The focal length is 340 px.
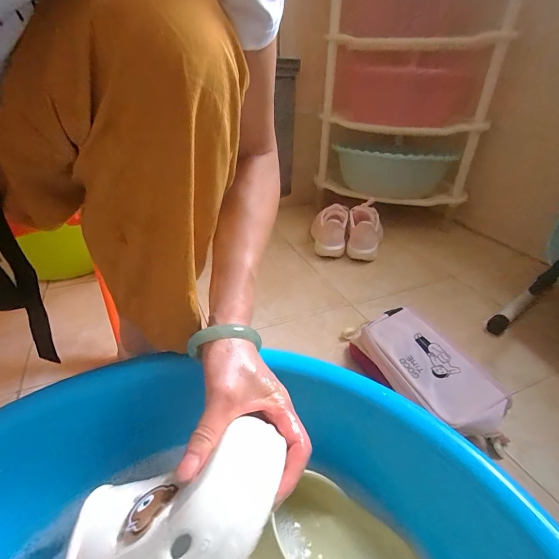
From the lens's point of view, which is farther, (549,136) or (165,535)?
(549,136)

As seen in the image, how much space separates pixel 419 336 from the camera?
532 mm

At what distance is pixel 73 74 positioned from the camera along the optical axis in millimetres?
196

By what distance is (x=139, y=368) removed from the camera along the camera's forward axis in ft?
1.289

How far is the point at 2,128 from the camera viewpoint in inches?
9.27

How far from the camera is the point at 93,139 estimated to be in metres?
0.220

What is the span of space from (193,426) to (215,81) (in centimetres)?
33.7

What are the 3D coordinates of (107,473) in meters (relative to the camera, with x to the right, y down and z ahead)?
(-0.176, 0.199, 0.348)

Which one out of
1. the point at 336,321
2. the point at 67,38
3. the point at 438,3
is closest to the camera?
the point at 67,38

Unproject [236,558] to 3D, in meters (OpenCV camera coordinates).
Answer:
(-0.025, 0.160, 0.195)

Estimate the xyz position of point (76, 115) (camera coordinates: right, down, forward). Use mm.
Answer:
(-127, -103, 213)

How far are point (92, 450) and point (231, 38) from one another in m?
0.392

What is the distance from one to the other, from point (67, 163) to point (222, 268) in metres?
0.149

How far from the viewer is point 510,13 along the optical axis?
0.764 meters

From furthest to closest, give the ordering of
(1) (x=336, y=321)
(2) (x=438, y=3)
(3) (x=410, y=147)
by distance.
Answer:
(3) (x=410, y=147)
(2) (x=438, y=3)
(1) (x=336, y=321)

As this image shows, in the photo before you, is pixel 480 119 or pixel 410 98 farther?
pixel 410 98

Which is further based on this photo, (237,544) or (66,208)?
(66,208)

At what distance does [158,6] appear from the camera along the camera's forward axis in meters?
0.180

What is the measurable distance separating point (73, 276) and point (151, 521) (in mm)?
516

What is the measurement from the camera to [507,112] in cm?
105.5

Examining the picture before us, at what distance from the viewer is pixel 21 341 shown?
2.011ft

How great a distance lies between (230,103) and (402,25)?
3.799 feet
